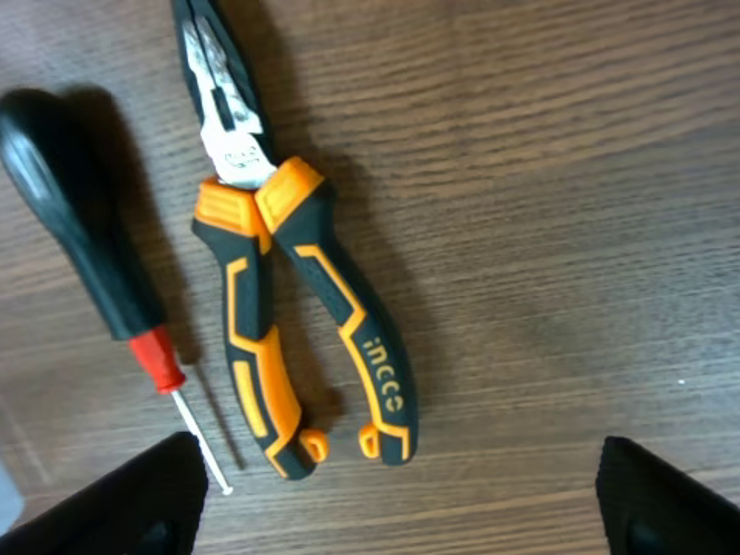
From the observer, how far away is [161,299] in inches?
6.78

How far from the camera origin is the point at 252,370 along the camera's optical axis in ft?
0.51

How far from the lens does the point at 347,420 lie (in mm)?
181

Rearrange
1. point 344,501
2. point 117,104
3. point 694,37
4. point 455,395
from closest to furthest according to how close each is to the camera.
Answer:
point 694,37
point 117,104
point 455,395
point 344,501

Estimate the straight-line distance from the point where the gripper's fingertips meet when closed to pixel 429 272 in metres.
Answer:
0.07

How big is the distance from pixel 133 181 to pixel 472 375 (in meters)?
0.13

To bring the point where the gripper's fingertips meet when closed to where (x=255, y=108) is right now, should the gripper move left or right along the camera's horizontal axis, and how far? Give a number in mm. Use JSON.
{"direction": "left", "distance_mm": 36}

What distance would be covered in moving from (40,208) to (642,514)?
16.1 cm

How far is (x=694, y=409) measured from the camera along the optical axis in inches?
6.45

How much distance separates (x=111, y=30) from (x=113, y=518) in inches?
5.26

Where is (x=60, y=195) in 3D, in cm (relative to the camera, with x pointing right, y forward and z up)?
(-8.6, 14.4, 2.3)

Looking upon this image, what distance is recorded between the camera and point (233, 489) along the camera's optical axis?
0.20 m

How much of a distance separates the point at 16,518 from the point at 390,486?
0.16 m

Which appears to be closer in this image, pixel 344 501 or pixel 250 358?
pixel 250 358

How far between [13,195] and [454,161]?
14.0cm

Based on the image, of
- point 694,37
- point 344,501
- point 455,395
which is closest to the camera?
point 694,37

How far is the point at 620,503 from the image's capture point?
0.08m

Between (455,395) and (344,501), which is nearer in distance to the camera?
(455,395)

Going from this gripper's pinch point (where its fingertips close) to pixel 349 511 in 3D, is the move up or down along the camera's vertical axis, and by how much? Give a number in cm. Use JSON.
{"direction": "down", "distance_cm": 5.6}

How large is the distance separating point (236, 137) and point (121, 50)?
1.82 inches

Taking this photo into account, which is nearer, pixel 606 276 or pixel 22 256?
pixel 606 276

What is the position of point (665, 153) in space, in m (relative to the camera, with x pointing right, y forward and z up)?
(0.086, 0.138, 0.036)

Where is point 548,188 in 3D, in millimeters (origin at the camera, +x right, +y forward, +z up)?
(53, 146, 26)

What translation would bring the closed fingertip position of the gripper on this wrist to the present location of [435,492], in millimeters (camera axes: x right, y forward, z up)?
(19, 92, -47)

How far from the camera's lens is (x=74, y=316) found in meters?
0.18

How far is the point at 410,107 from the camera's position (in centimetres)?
14.3

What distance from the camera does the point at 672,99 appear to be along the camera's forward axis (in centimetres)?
13.4
